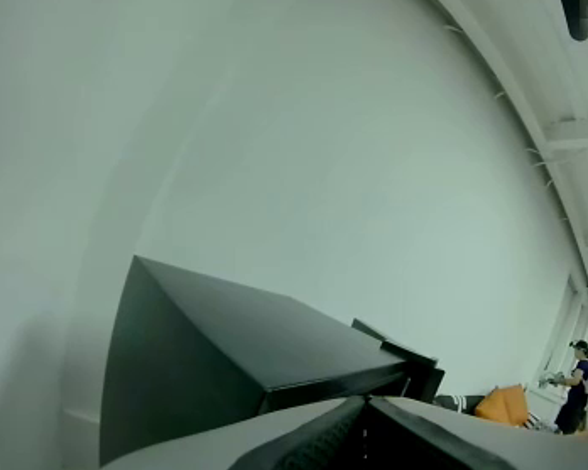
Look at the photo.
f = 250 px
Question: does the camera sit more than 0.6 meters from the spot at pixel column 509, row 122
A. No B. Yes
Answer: B.

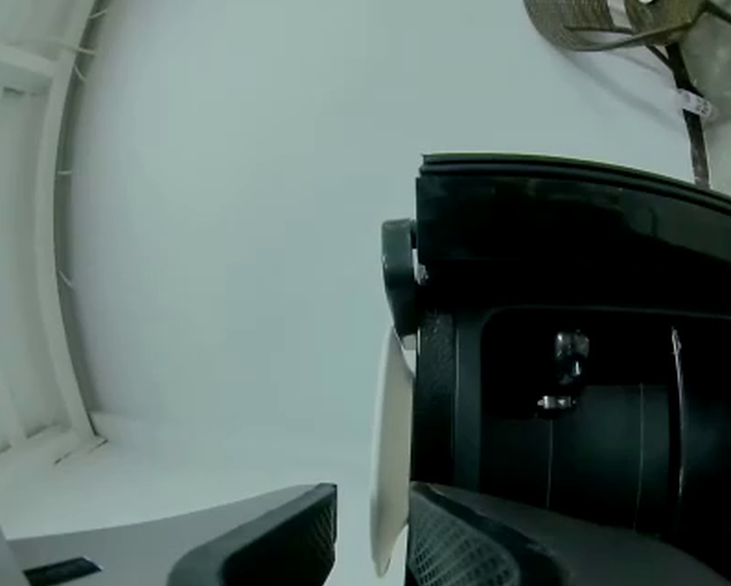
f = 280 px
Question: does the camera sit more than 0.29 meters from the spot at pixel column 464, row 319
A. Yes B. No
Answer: B.

